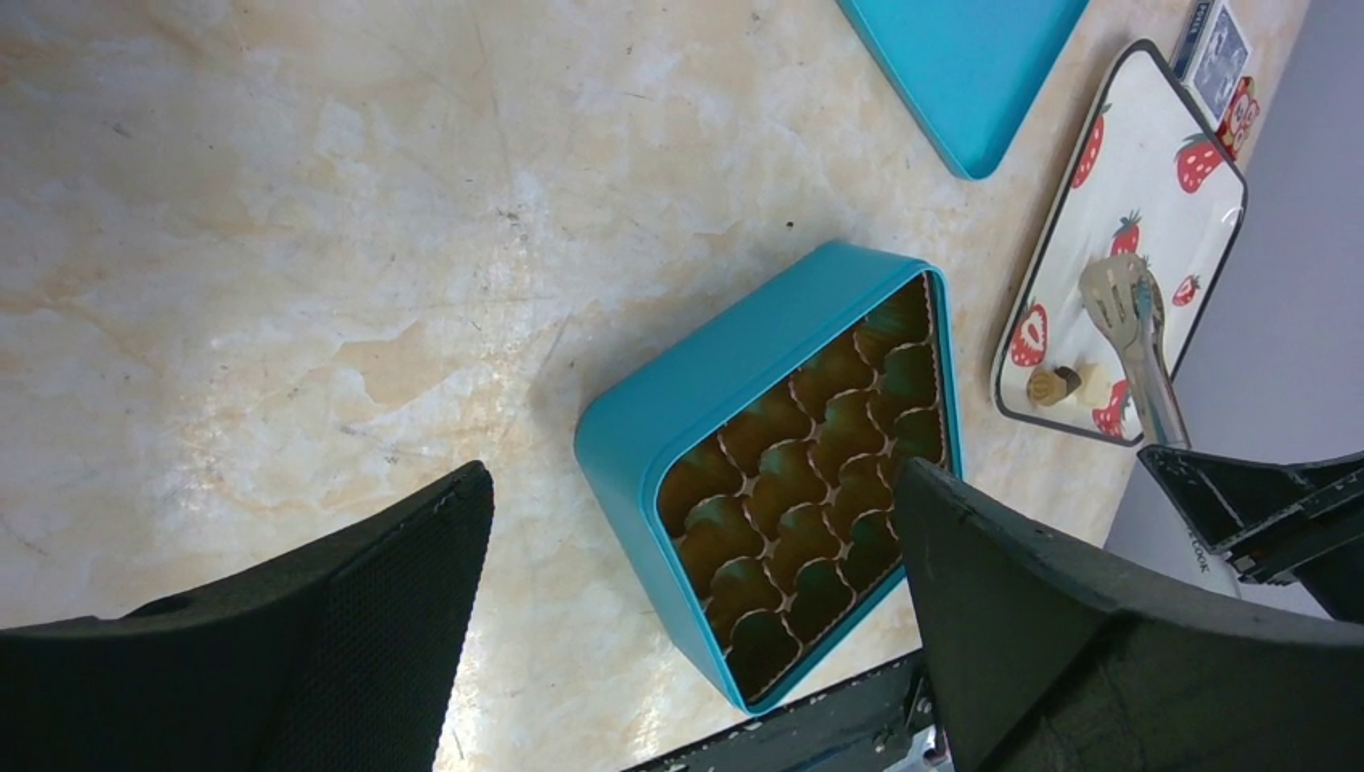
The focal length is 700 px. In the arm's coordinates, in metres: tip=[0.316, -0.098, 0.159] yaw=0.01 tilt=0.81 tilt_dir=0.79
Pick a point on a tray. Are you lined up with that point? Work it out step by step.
Tray: at (964, 52)
Going straight down, the gripper lands at: (460, 336)
Error right in the image ~ 0.281 m
Error up in the image ~ 0.117 m
Image right, in the arm's axes = (cos(yaw), sin(yaw)) = (cos(0.01), sin(0.01)) = (1.000, 0.010)
Image up, in the arm's axes = (-sin(yaw), cos(yaw)) = (-0.010, 1.000)
Move = error right * image right + error up * image up = 0.281 * (1.000, 0.010) + 0.117 * (-0.010, 1.000) = (0.280, 0.120) m
Target = tip + move = (0.316, -0.098) + (0.280, 0.120) = (0.596, 0.022) m
Distance to move = sqrt(0.280**2 + 0.120**2) = 0.305 m
Lined up (within 0.02 m)? 0.305 >= 0.02, so no
